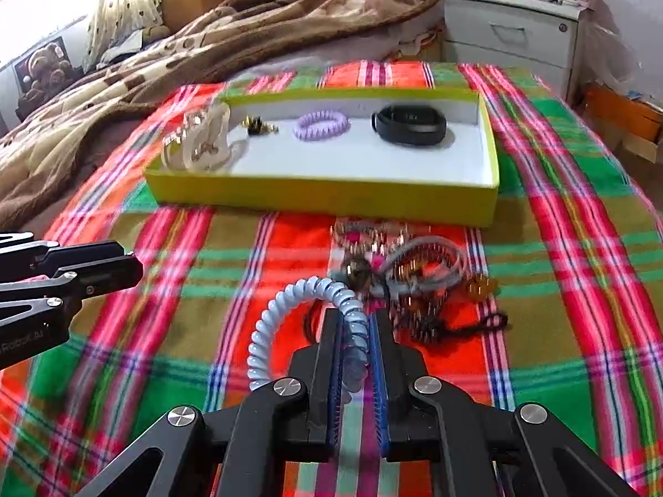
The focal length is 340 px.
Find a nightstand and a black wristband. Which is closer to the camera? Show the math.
Nightstand: pixel (492, 27), depth ≈ 75.1 cm
Black wristband: pixel (430, 127), depth ≈ 27.4 cm
Compare the depths: 27.4 < 75.1
Answer: black wristband
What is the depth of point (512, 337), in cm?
15.5
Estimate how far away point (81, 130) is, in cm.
58.3
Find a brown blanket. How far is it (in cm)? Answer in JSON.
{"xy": [88, 107], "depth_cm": 72.5}
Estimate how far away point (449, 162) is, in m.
0.260
